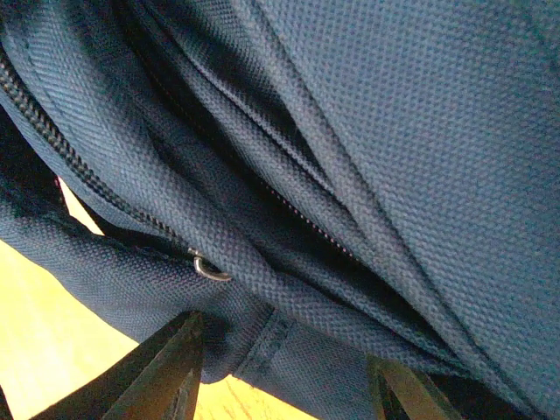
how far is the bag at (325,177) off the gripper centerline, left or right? Around 0.7cm to the right.
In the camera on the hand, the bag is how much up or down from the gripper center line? A correction of 5.1cm up.
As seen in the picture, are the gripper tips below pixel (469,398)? No.
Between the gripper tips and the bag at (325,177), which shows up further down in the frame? The gripper tips are further down in the frame.
